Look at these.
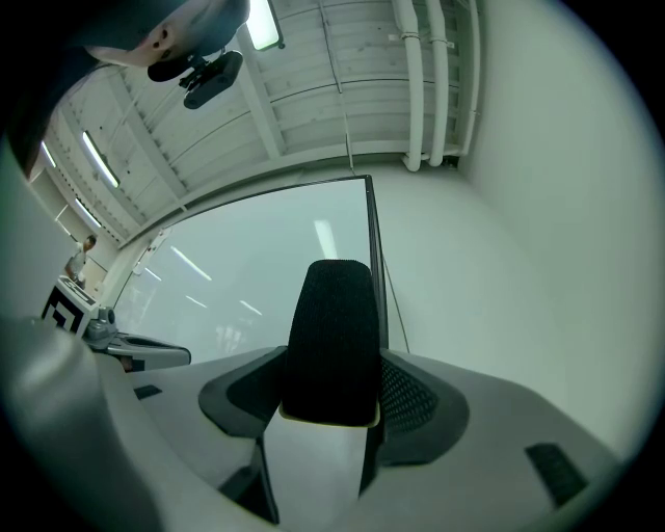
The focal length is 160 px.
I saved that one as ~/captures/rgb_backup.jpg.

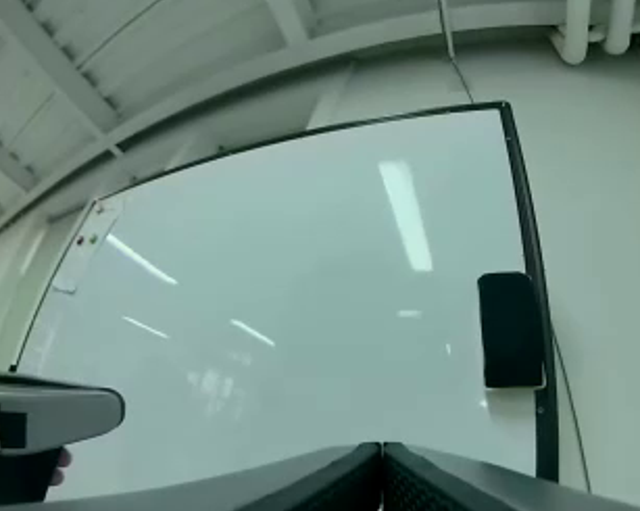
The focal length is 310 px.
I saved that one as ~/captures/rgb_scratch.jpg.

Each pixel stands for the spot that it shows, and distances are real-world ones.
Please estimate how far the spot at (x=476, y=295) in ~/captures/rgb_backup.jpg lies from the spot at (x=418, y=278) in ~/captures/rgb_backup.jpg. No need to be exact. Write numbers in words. Twenty-five centimetres
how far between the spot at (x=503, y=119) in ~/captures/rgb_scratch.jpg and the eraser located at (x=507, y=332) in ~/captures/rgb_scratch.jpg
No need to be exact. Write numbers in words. Thirty-seven centimetres
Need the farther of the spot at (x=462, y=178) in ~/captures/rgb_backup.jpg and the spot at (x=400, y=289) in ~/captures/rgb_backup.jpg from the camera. The spot at (x=462, y=178) in ~/captures/rgb_backup.jpg
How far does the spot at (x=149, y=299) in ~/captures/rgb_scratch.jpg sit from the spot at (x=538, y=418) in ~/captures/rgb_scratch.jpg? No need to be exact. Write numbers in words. Sixty-one centimetres
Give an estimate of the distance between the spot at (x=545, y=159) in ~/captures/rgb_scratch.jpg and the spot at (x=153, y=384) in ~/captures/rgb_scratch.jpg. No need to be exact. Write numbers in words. One hundred seven centimetres
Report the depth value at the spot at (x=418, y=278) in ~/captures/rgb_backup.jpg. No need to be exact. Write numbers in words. Fifty-nine centimetres
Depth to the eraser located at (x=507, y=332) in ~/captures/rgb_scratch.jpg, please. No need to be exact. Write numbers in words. Twenty-four centimetres
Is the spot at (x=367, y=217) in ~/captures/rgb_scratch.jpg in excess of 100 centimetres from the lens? No
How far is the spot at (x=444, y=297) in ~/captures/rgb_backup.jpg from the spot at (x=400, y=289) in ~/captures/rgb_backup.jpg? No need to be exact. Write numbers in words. Seventeen centimetres
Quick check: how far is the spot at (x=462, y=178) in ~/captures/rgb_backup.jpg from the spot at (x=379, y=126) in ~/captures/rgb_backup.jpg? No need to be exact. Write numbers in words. Eighty-seven centimetres
